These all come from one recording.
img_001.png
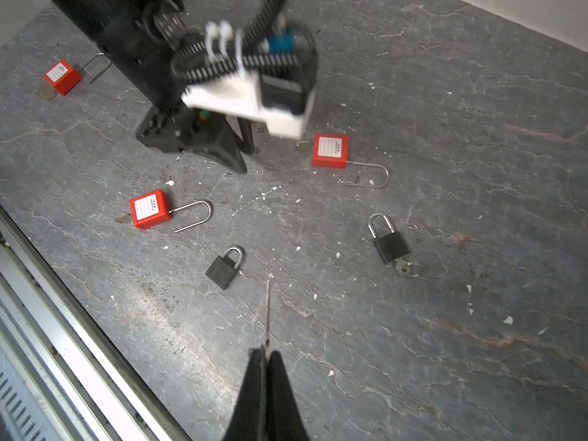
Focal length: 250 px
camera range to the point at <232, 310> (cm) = 30
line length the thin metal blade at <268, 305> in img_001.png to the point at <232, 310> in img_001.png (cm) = 4
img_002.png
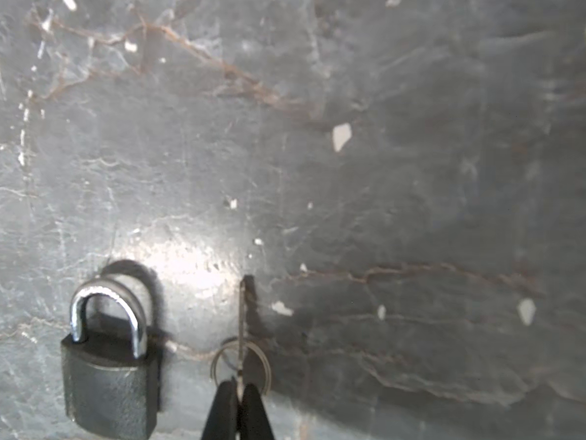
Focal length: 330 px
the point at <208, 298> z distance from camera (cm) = 10
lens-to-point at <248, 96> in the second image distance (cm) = 8
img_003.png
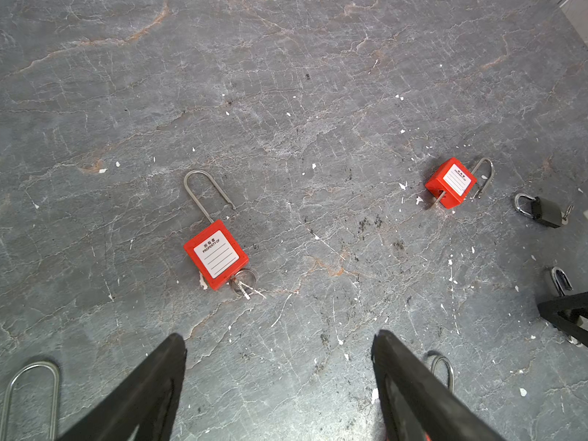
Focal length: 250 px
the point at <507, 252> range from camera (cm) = 31
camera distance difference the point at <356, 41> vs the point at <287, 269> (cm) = 11
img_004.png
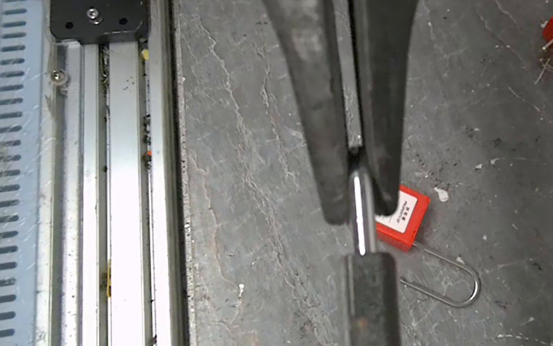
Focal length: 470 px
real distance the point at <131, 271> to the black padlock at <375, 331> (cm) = 30
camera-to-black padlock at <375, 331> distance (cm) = 8
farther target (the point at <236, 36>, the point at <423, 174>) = point at <236, 36>
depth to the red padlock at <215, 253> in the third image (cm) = 21
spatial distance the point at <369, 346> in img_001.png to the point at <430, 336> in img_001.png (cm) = 7
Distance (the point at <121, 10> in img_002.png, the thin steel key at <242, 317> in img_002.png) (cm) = 9
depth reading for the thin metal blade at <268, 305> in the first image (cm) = 31
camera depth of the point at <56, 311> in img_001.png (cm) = 30
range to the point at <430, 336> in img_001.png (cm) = 30
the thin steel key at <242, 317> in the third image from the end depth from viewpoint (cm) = 10
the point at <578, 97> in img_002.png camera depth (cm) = 8
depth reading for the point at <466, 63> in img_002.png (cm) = 8
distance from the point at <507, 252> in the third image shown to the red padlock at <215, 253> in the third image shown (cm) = 34
